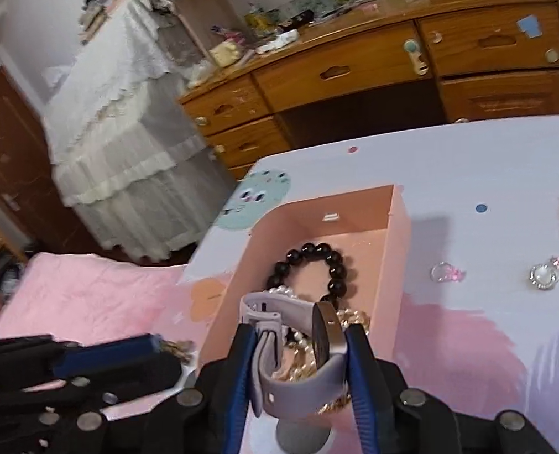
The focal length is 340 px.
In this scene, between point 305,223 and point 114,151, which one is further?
point 114,151

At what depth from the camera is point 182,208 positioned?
1.466m

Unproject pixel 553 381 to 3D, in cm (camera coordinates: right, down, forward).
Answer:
(15.7, 8.7, 13.2)

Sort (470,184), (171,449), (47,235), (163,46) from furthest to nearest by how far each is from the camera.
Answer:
(47,235) → (163,46) → (470,184) → (171,449)

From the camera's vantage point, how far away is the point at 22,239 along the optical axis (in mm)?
2513

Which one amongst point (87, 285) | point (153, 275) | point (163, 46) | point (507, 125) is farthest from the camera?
point (163, 46)

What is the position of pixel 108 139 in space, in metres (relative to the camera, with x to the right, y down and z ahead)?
(-0.765, -0.395, 1.343)

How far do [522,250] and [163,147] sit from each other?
122.7cm

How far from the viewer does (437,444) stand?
5.7cm

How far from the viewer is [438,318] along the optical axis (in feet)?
0.675

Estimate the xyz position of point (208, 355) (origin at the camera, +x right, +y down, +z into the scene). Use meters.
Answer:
(-0.054, 0.095, 0.236)

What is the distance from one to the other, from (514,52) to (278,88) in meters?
0.638

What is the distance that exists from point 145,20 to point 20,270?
2278mm

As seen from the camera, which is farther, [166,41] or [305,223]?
[166,41]

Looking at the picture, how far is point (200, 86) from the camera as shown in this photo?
1067 mm

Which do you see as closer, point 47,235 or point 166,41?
point 166,41

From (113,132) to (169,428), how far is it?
149.6 cm

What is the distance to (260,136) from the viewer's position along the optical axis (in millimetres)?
1096

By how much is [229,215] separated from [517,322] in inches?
14.35

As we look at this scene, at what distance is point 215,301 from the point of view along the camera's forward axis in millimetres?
343

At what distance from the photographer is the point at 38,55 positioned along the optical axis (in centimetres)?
201.8

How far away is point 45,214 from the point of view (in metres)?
2.700
